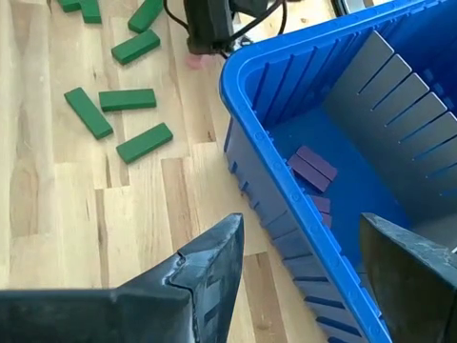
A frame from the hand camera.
> If the camera image is displayed rotated a half-turn, which side, left or right, would the purple block located at (305, 171) be on relative to the green block located at (76, 98)?
[A] right
[B] left
[B]
> Going straight to the green block located at (76, 98) from the purple block located at (305, 171), does the wrist move toward the image's left or right side?
[A] left
[B] right
[A]
